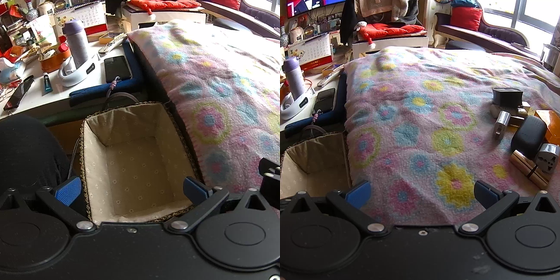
How much farther the spot at <98, 7> is than the spot at <132, 92> from the camera: 12.8 cm.
How much farther the spot at <123, 29> is than the spot at <164, 110> from the camera: 38.7 cm.
How much farther the spot at <193, 29> is than the spot at <92, 207> from the camera: 23.8 cm.
Measured point to point, the spot at <98, 7> and the spot at <73, 104> are 57.1 cm apart.
